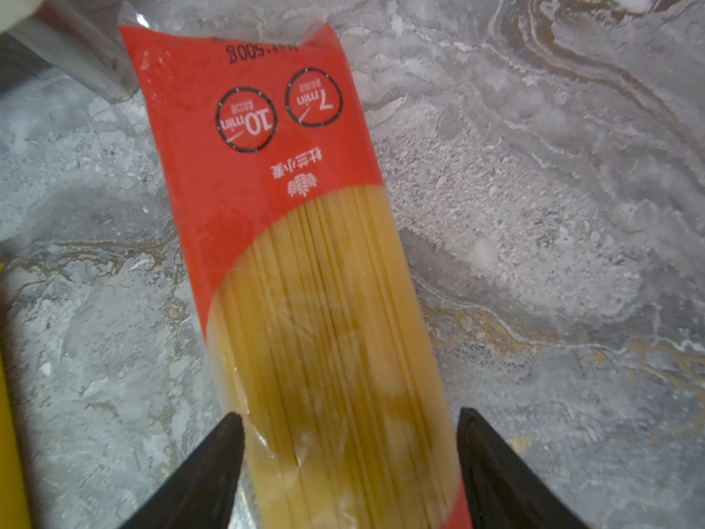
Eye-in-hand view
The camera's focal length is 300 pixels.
how much to move the arm left or right and up or down so it lines up with the red bag at (263,159)
(Unit: centimeters)
left 2.8 cm, up 7.0 cm
After going 2 cm forward, am I still short of the red bag at (263,159)? Return a boolean.
true
